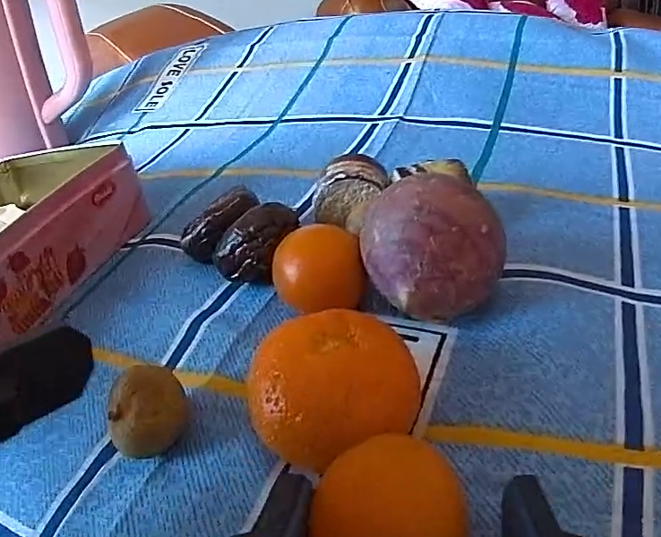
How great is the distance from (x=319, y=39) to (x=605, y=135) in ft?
0.857

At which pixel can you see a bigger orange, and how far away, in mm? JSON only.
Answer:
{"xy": [334, 386], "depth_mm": 130}

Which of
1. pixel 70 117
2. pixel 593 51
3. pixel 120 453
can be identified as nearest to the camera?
pixel 120 453

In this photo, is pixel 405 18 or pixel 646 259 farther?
pixel 405 18

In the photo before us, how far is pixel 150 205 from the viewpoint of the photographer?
0.320 m

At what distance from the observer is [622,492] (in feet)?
0.382

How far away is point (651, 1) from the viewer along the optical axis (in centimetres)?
306.1

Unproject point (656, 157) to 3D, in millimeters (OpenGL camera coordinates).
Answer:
(188, 72, -279)

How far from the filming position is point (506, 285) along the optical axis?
7.79 inches

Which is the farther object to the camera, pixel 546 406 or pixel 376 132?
pixel 376 132

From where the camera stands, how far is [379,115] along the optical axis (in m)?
0.365

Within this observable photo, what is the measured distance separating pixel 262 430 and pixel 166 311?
98mm

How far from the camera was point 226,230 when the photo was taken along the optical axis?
23.2cm

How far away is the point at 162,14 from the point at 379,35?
3.540ft

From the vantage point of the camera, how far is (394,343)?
14.0cm

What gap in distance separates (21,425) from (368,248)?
119mm

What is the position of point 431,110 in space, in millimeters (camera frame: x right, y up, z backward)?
(65, 108, -356)

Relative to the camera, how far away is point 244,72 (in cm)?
46.0
